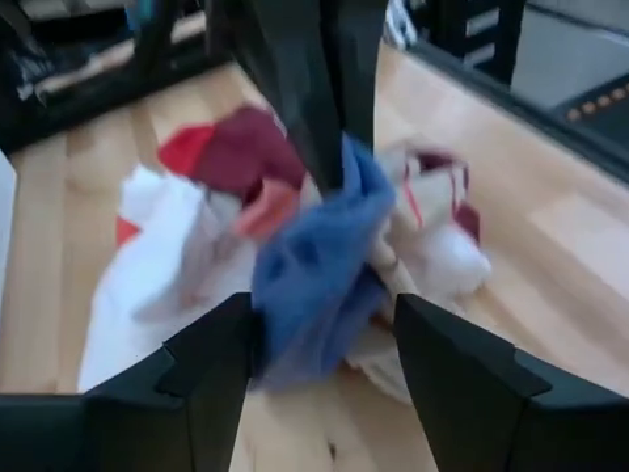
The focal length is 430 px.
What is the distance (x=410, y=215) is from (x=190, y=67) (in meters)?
0.37

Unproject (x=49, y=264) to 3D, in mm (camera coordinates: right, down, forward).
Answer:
(-186, 20, 284)

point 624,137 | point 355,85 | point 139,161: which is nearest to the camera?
point 355,85

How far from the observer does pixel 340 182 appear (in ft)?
0.45

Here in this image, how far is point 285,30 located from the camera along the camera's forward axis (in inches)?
4.87

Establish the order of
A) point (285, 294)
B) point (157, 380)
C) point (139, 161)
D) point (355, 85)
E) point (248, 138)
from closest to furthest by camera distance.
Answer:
point (157, 380) < point (285, 294) < point (355, 85) < point (248, 138) < point (139, 161)

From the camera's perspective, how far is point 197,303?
22.2 centimetres

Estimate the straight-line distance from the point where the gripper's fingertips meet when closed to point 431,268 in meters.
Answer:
0.08

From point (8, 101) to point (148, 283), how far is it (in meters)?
0.32

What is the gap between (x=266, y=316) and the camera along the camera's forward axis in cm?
10.8

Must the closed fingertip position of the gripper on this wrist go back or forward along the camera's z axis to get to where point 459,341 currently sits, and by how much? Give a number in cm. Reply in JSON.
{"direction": "back", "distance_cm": 3.1}

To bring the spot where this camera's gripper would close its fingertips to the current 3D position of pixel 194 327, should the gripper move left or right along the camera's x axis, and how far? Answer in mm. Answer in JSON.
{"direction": "left", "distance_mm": 26}

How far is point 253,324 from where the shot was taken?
10.8 centimetres

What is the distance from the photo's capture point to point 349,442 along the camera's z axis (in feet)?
0.57

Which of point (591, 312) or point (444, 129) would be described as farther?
point (444, 129)

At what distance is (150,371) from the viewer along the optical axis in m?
0.06

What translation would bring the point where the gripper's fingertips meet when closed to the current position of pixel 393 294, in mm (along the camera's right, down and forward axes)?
(24, 0, 39)

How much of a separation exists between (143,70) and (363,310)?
404mm

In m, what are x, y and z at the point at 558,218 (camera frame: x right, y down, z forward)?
(0.128, -0.009, 0.230)

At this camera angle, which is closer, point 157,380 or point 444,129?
point 157,380

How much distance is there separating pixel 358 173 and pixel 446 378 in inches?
2.63

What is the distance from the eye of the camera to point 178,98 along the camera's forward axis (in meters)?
0.42

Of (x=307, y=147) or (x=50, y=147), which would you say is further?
(x=50, y=147)

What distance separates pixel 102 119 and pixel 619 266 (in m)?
0.44

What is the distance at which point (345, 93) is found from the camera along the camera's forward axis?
0.13m

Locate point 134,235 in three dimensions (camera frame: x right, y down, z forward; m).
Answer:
(-0.102, 0.000, 0.234)

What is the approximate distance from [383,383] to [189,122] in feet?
0.97
